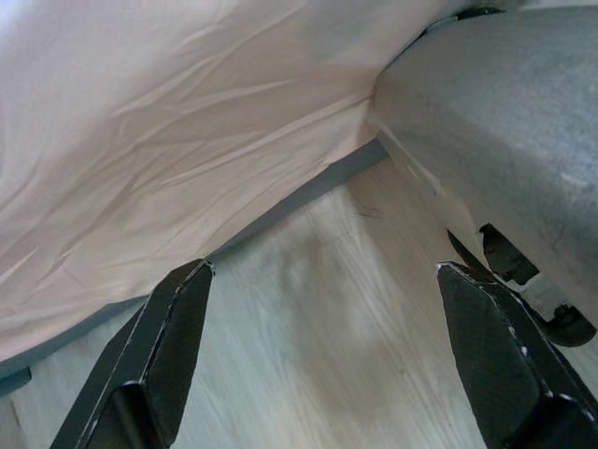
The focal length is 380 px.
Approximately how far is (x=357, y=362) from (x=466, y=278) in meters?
0.44

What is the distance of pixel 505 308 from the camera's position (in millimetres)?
81

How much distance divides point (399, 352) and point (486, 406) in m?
0.43

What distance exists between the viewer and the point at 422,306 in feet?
1.57

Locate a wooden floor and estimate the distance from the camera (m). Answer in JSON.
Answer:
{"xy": [327, 308], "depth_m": 0.516}

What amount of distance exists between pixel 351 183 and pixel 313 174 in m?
0.22

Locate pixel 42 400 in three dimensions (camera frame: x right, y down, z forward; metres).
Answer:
(-0.417, 0.283, 0.611)

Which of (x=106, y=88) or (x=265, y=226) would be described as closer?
(x=106, y=88)

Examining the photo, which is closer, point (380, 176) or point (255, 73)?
point (255, 73)

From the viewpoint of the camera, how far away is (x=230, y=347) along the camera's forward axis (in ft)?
1.83

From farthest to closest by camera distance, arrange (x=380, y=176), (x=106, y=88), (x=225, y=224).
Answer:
(x=380, y=176) > (x=225, y=224) > (x=106, y=88)

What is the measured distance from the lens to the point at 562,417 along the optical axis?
0.07m

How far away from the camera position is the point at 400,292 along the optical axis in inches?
19.19

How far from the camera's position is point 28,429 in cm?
61.3

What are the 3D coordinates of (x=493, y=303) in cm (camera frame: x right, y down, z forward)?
(4.2, 1.7, 8.3)

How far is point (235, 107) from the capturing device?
0.637 ft

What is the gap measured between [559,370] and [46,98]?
6.81 inches

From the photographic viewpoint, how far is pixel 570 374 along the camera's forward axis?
0.07 m
